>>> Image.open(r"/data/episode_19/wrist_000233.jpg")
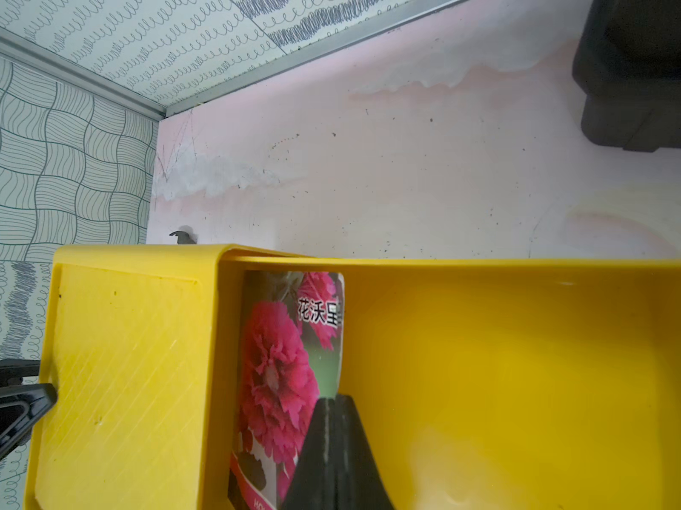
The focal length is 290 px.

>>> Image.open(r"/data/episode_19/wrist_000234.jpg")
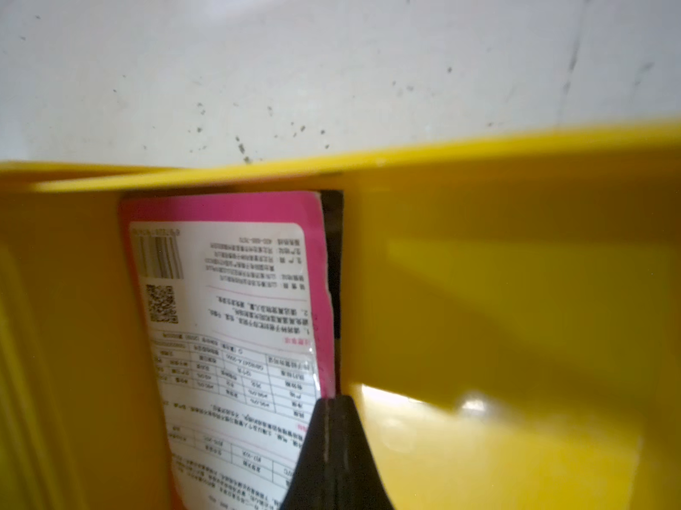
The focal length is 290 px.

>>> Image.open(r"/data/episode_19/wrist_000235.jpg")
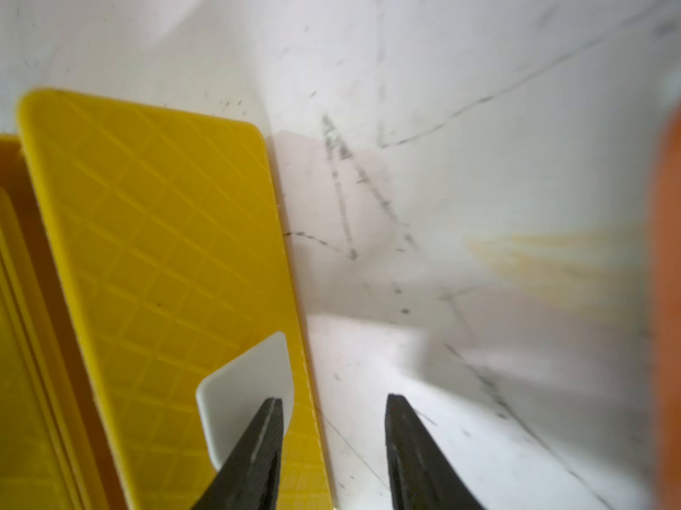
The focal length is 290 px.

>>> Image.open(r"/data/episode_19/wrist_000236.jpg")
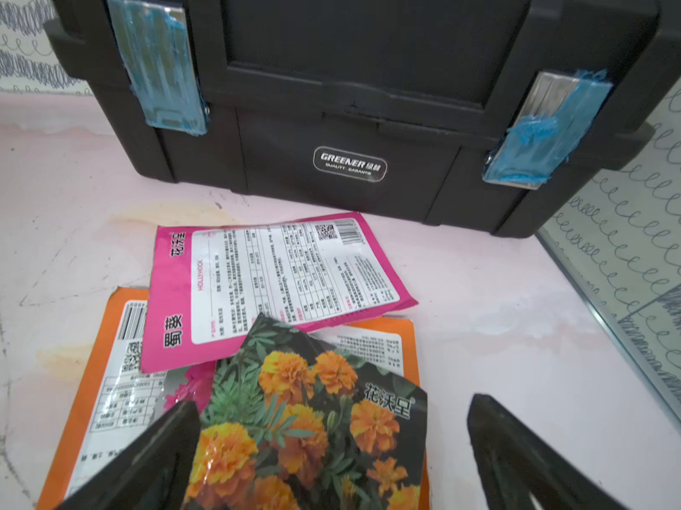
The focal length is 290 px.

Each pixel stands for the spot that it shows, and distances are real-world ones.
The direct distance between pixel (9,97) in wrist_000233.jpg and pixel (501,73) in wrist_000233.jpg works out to 29.1 in.
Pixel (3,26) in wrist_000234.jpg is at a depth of 6.6 in.
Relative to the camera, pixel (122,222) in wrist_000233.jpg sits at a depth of 23.9 in.
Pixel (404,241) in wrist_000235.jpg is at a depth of 3.9 in.
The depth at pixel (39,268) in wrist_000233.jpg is 19.7 in.
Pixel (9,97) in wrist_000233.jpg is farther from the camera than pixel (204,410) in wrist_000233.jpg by 13.8 in.
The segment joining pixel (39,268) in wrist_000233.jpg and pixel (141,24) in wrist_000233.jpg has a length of 17.2 in.
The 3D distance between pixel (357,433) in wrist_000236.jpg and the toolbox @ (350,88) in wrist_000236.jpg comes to 7.6 in.
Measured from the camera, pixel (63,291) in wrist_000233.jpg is 8.0 in away.
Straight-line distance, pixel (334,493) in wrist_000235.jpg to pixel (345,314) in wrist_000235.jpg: 3.7 in.
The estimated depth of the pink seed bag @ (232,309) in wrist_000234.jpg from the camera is 4.2 in.
